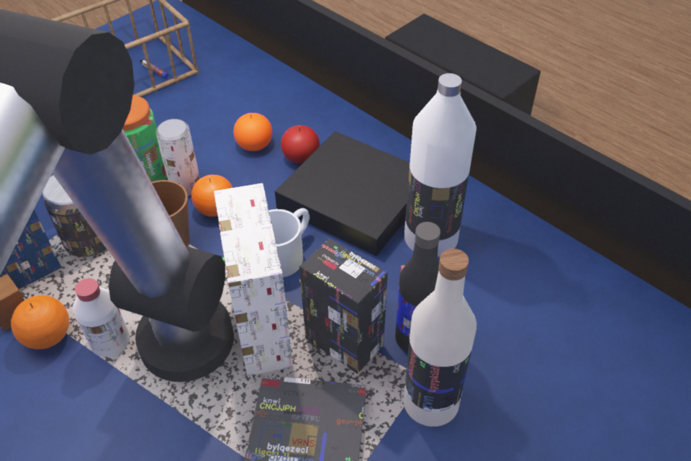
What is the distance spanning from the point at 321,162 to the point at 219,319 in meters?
0.350

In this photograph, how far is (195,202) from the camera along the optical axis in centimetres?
118.8

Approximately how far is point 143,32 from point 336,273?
93.4 centimetres

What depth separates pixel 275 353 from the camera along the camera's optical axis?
98.9 cm

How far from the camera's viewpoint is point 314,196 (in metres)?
1.193

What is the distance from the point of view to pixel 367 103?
1.445 metres

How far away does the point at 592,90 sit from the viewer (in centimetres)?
254.5

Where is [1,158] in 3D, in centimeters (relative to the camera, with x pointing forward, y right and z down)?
(55.4, -26.2, -5.5)

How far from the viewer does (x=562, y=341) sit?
1051mm

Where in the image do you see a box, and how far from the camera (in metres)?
(343, 304), 0.918 metres

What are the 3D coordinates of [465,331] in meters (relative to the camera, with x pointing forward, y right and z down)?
(0.823, 0.136, 0.115)

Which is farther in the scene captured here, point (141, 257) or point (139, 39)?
point (139, 39)

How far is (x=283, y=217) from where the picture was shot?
3.727ft

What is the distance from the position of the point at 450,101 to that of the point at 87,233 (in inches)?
23.18

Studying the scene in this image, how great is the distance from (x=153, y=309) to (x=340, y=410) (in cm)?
27.7

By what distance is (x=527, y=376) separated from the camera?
101.3cm

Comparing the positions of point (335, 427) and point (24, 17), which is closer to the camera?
point (24, 17)

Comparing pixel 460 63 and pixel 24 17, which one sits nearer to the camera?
pixel 24 17

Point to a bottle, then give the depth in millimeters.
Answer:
(99,319), 975 millimeters
